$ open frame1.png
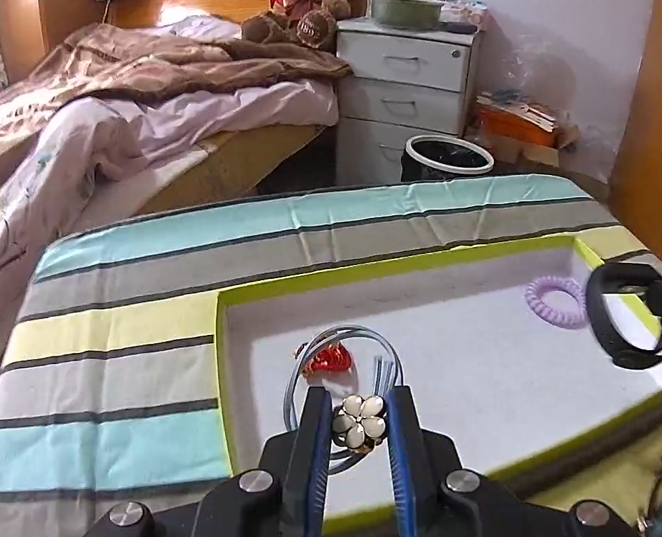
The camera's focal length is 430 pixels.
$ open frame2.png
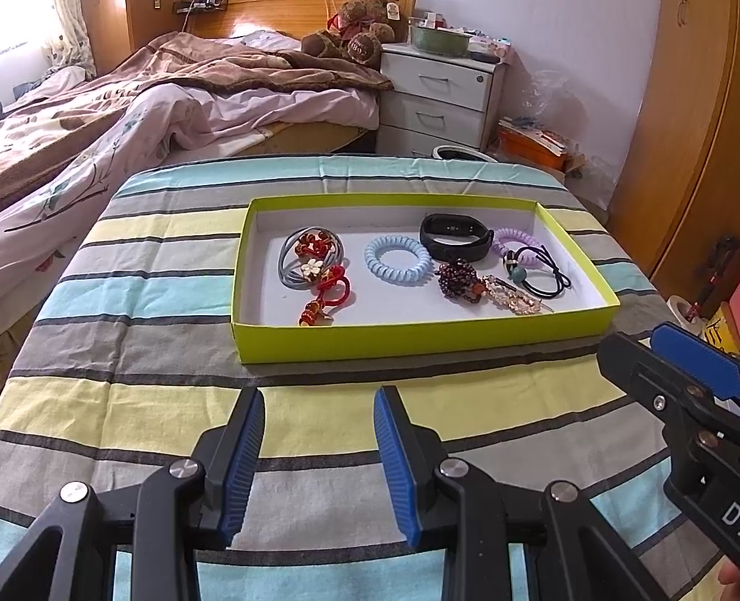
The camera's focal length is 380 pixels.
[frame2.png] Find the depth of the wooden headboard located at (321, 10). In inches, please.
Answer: 55.4
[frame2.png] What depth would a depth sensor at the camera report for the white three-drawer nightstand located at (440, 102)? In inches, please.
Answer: 44.8
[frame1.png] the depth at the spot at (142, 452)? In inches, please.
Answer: 7.9
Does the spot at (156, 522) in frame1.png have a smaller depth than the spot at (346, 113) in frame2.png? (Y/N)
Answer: Y
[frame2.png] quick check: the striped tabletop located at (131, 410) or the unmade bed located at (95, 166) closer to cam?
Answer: striped tabletop
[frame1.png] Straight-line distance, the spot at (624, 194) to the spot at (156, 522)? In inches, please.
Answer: 62.1
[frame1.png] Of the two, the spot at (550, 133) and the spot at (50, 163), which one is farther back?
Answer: spot at (550, 133)
